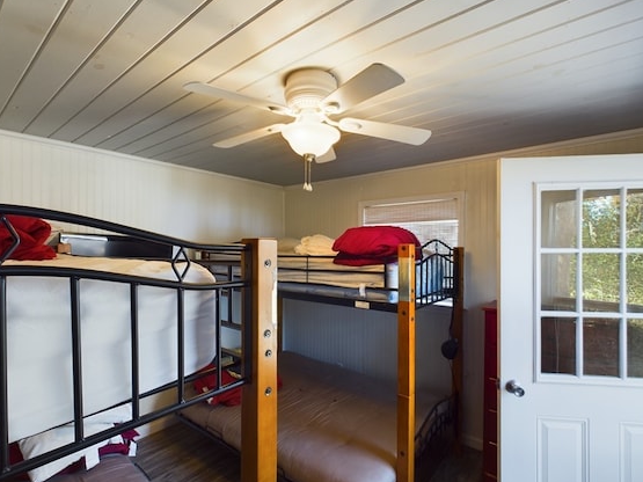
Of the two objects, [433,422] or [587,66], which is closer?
[587,66]

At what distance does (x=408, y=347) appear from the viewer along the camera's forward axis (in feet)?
5.28

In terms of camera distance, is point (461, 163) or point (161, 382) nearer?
point (161, 382)

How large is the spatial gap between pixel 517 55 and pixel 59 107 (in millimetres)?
2113

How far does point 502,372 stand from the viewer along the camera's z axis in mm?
1561

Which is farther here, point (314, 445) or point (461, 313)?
point (461, 313)

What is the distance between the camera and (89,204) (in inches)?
92.4

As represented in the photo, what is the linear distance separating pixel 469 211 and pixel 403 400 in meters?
1.58

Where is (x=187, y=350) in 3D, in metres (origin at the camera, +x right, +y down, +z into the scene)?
(-0.35, 0.29, 0.82)

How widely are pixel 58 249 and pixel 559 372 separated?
2.87 metres

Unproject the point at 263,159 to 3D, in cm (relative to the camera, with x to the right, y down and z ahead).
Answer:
(-47, -66, 258)

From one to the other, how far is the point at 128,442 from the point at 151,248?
4.13ft

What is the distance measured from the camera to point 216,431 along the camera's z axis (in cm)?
215

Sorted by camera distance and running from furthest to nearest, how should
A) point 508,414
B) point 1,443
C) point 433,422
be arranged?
point 433,422 → point 508,414 → point 1,443

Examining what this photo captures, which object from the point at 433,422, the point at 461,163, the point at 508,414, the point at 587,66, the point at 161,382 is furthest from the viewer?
the point at 461,163

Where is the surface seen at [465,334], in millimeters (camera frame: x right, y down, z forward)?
(1131, 737, 2501)

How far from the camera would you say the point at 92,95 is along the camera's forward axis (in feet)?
4.96

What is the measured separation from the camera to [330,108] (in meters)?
1.30

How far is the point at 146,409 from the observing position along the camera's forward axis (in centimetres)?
259

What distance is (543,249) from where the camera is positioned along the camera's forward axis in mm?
1551

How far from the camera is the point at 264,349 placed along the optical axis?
0.85 metres

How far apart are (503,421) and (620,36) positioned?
163cm

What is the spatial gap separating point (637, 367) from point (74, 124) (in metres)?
3.20
